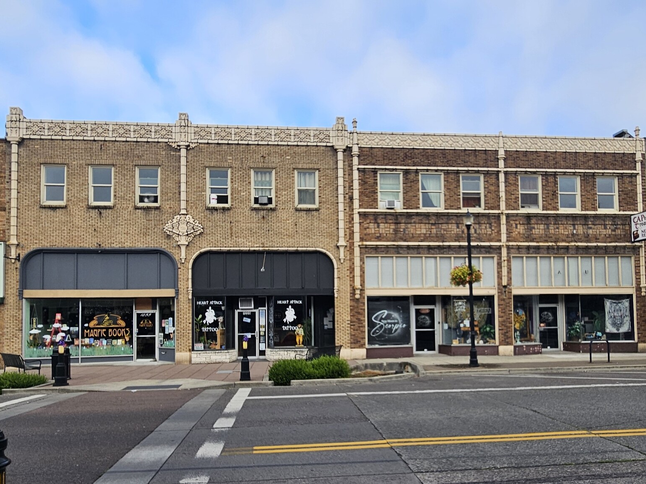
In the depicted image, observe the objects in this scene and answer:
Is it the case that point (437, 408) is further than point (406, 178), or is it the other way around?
point (406, 178)

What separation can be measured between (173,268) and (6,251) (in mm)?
5976

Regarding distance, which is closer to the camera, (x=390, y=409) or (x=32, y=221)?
(x=390, y=409)

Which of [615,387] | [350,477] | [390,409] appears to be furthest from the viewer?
[615,387]

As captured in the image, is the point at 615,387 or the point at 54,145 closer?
the point at 615,387

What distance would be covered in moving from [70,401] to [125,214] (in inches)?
437

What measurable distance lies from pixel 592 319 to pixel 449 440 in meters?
20.1

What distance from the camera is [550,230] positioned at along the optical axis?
2671cm

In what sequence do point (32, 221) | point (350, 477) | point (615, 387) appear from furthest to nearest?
point (32, 221), point (615, 387), point (350, 477)

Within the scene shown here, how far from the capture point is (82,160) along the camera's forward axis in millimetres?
24822

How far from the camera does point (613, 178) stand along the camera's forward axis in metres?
27.3

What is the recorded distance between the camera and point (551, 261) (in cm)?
2676

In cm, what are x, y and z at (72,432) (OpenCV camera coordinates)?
(-407, 310, 1068)

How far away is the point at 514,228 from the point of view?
2652cm

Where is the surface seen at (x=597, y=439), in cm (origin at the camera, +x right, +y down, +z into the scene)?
(386, 278, 911)

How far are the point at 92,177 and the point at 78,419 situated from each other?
14.7m

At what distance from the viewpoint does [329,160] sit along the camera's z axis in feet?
85.1

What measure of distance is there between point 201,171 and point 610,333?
1795cm

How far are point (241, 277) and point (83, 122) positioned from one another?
27.4ft

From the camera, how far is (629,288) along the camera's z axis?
1063 inches

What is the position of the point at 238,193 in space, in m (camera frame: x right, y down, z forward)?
(-3.28, -1.89, 25.47)

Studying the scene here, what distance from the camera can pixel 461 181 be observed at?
26.5 meters

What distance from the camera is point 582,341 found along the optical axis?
26.3m
